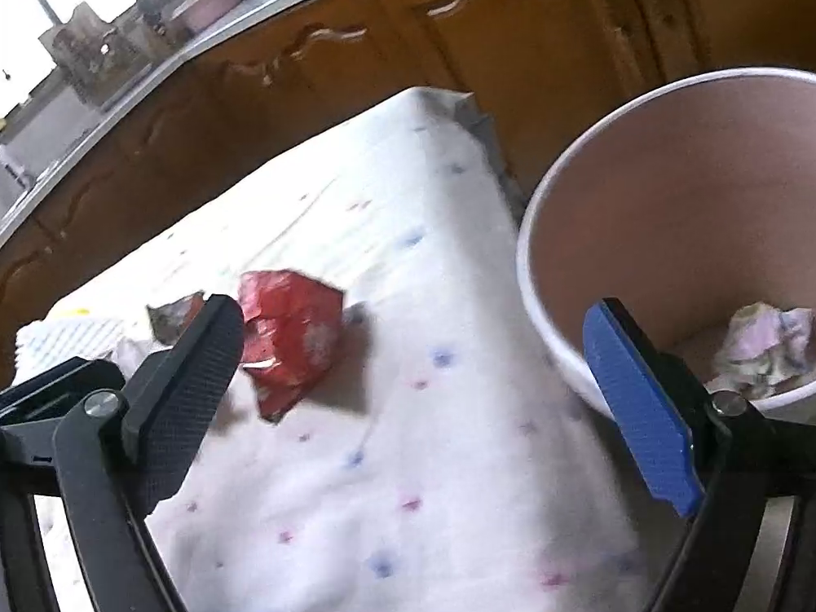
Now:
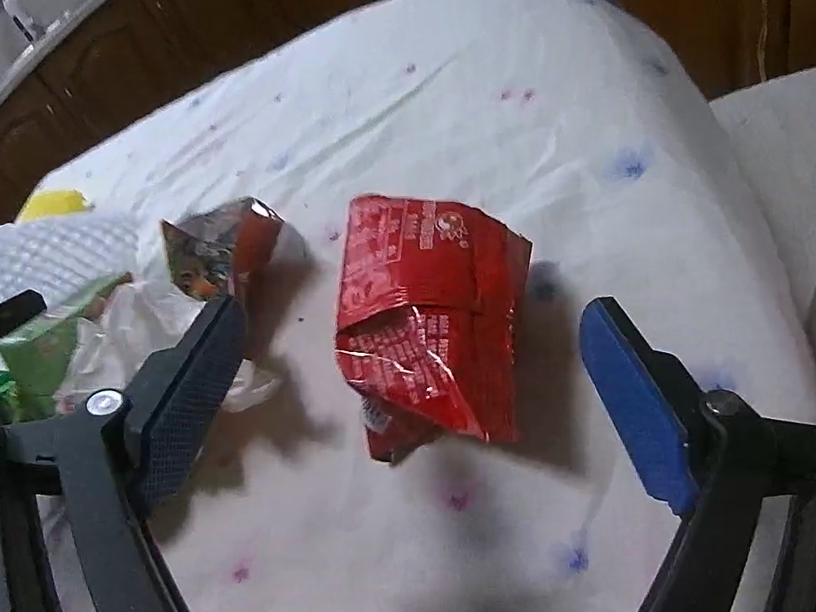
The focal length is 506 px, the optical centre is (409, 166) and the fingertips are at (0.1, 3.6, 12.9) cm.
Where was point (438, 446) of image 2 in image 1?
[295, 408]
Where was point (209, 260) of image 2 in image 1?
[176, 329]
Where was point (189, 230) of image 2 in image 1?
[164, 311]
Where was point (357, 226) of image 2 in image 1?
[243, 292]
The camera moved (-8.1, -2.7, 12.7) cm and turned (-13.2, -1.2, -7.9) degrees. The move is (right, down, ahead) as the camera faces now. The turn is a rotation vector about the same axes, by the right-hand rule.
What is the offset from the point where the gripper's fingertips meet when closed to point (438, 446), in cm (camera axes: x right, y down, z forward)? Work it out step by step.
Match in image 1: (295, 408)
Lens distortion: large, but it mostly cancels out here
Corrected for the turn = (295, 408) rotated by (13.2, 1.2, 7.9) degrees = (292, 261)
Parallax in y = 261 - 446 = -185 px
Pixels from centre = 261 - 166 = 95 px
Depth = (focal length * move down - pixels from centre * move ahead) / parallax = (506 * (-2.7) - 95 * 12.7) / (-185) = (-1366.2 - 1206.5) / (-185) = -2572.7 / (-185) = 13.9 cm
Right of the camera ~ 0.9 cm
Down from the camera ~ 8.6 cm
Offset = (right, down, depth) - fingertips = (0.9, 8.6, 13.9) - (0.1, 3.6, 12.9) = (0.8, 5.0, 1.0) cm
Would closing now pinch that exact spot? no
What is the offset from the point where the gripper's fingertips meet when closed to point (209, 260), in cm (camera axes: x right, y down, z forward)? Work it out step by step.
Match in image 1: (176, 329)
Lens distortion: too large to triangulate
Depth by eye ~ 21.8 cm
Right of the camera ~ -9.2 cm
Down from the camera ~ 4.3 cm
Offset = (right, down, depth) - fingertips = (-9.2, 4.3, 21.8) - (0.1, 3.6, 12.9) = (-9.3, 0.7, 8.9) cm
Would closing now pinch that exact spot? no
